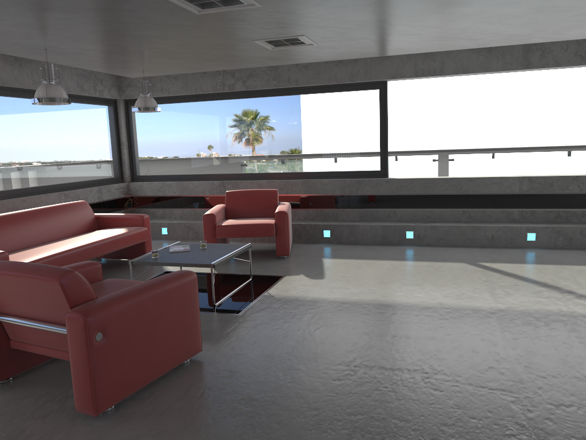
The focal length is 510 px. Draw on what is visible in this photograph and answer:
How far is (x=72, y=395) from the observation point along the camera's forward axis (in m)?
3.30

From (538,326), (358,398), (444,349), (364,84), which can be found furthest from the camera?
(364,84)

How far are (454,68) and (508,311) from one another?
13.7 ft

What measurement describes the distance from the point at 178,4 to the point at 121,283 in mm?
2195

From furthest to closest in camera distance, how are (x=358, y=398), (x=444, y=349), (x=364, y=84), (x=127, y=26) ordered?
(x=364, y=84), (x=127, y=26), (x=444, y=349), (x=358, y=398)

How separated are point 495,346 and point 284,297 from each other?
7.10 ft

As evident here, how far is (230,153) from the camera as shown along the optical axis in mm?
8812

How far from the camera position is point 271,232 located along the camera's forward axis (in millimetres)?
6840

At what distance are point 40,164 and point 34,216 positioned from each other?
1.64 m

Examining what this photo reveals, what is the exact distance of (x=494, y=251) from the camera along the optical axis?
272 inches

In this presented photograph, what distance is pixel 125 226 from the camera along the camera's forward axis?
7057mm

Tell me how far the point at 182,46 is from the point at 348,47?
1.89m

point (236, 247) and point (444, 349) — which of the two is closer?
point (444, 349)

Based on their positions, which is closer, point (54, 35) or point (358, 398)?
point (358, 398)

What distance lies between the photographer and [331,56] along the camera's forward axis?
6.47 metres

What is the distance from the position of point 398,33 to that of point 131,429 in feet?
14.4

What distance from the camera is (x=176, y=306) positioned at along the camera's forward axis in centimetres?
353

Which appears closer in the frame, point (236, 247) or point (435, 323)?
point (435, 323)

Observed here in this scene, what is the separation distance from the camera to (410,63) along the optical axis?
7.55m

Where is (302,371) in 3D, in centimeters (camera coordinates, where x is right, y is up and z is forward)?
(7, -105, 352)

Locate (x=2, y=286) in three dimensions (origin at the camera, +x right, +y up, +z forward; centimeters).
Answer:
(-184, -42, 321)

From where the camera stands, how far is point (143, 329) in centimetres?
324

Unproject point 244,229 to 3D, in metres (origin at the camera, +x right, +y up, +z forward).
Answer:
(-0.65, -0.13, 6.83)
